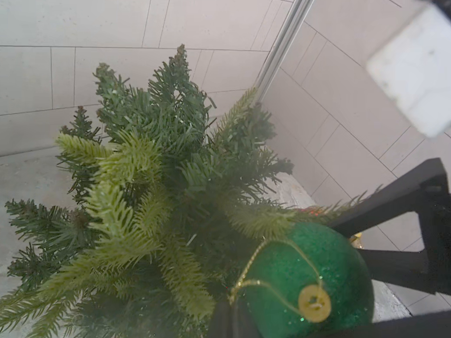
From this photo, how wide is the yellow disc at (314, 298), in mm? 13mm
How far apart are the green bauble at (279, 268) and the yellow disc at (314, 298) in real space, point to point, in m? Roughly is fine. 0.02m
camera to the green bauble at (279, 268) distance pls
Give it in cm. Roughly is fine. 13cm
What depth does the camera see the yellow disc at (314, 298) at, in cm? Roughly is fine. 12cm
